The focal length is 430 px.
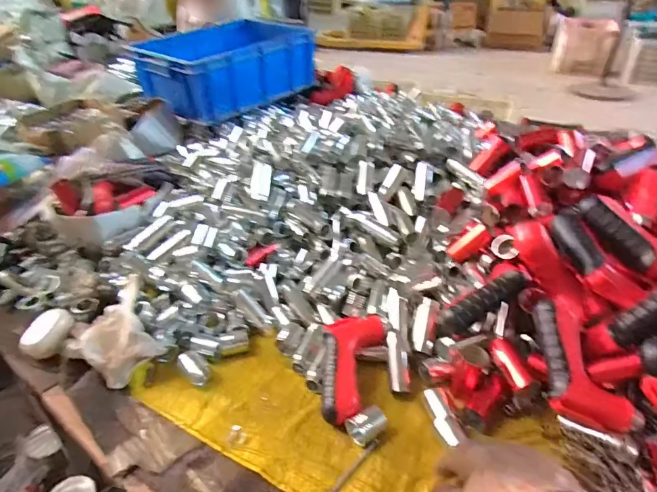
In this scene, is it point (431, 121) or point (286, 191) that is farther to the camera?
point (431, 121)

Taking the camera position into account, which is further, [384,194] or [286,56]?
[286,56]

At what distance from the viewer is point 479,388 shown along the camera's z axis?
488 mm

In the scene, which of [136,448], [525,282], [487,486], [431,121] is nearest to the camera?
[487,486]

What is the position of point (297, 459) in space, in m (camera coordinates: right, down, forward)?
(-0.032, 0.217, 0.441)

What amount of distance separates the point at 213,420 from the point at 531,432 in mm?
342

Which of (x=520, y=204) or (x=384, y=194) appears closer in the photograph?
(x=520, y=204)

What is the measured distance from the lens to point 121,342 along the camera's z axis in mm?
530

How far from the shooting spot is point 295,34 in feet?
3.605

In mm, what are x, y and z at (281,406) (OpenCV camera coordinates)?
(-53, 182, 493)

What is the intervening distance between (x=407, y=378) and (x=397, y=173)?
380 mm

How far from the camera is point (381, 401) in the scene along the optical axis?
0.497 meters

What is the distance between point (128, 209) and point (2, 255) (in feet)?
0.666

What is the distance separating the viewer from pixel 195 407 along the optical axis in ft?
1.589

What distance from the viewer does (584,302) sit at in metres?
0.510

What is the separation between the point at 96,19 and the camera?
1.930m

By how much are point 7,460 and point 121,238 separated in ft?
2.643

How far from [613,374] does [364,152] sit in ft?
1.596

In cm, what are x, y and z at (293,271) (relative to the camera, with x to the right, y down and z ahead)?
(-5.2, 3.8, 64.9)

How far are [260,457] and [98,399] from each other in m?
0.196

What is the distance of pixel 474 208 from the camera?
0.675m

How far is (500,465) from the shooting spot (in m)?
0.309

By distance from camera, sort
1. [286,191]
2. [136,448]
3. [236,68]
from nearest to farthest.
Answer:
[136,448] → [286,191] → [236,68]
